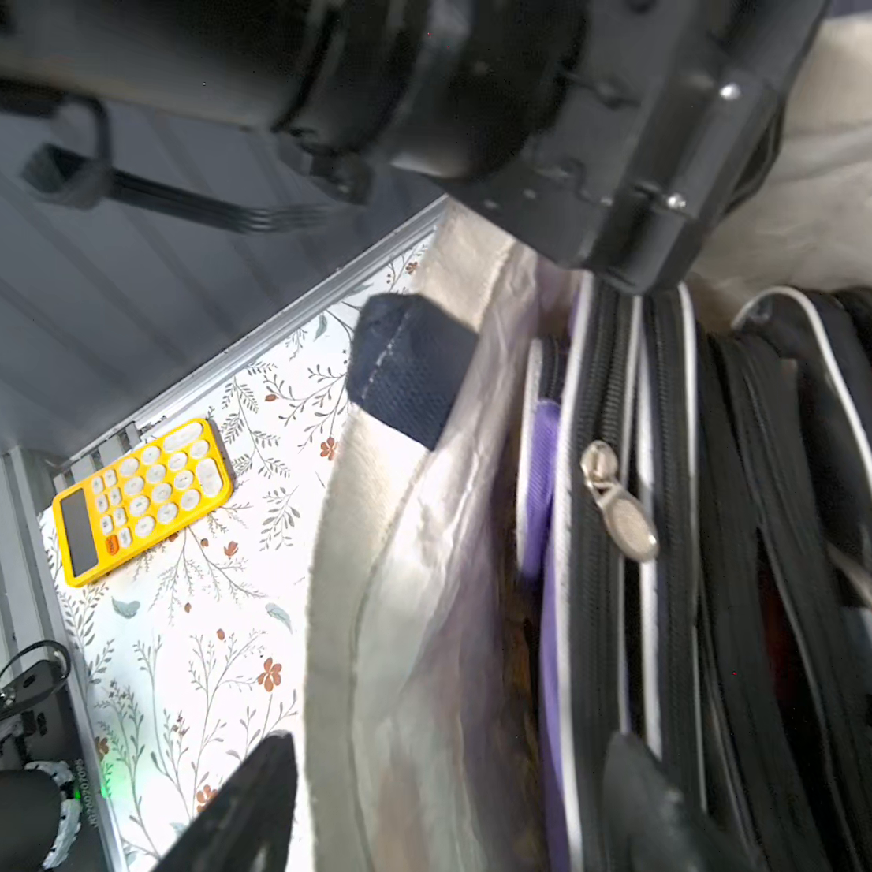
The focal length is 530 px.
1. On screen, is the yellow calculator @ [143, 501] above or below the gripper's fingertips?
Above
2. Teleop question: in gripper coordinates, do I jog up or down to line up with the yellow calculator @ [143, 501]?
Down
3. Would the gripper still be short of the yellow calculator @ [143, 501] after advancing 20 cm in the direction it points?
Yes
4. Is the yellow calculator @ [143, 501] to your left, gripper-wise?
Yes
